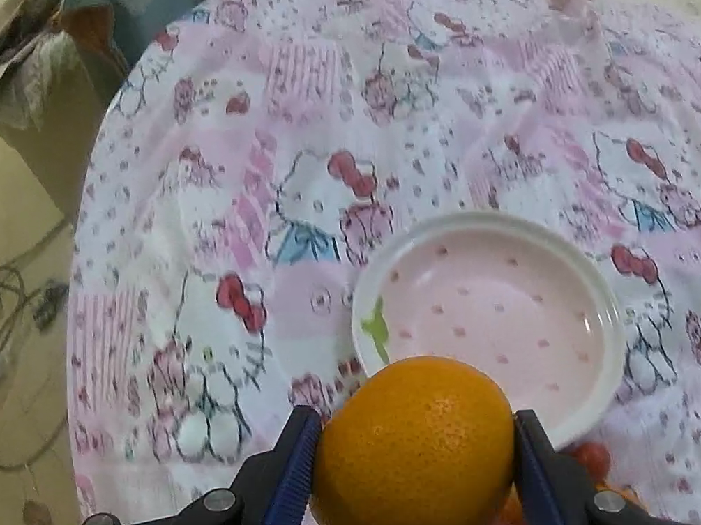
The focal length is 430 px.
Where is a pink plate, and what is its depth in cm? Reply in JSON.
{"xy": [490, 323], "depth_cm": 32.3}
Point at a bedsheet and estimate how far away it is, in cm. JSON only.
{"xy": [479, 93], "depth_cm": 45.6}
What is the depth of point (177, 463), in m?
0.230
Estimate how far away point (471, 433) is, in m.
0.099
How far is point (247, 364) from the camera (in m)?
0.266
